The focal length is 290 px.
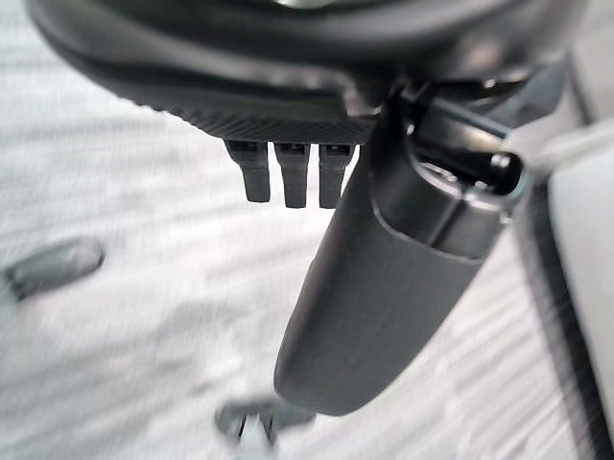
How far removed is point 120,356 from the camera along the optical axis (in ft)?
1.630

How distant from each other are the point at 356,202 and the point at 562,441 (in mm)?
1404

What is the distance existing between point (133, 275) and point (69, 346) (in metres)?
0.143

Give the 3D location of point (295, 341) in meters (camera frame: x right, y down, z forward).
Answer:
(-0.006, 0.026, 0.073)

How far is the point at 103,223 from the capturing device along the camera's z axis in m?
0.508

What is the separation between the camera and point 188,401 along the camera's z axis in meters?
0.525

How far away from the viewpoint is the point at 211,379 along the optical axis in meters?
0.543

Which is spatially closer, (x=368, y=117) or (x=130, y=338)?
(x=368, y=117)

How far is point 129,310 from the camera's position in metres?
0.509

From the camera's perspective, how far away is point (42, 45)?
0.508 meters

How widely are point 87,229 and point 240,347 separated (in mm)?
342

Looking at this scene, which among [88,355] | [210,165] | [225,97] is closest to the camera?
[225,97]

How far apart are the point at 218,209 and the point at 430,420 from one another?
75.4 centimetres

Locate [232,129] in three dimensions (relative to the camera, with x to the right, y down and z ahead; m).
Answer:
(-0.022, -0.028, 0.075)

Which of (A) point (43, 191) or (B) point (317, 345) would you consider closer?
(B) point (317, 345)

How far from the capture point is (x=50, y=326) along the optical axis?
0.464 metres

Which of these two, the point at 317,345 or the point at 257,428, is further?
the point at 257,428

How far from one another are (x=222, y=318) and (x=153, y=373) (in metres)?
0.143

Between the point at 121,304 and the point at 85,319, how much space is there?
0.055m

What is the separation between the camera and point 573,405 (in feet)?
3.304

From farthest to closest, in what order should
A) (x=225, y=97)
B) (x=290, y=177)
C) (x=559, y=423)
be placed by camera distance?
(x=559, y=423) → (x=290, y=177) → (x=225, y=97)

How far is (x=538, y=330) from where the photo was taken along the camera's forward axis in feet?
3.234

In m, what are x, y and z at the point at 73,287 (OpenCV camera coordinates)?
(-0.409, 0.081, 0.482)
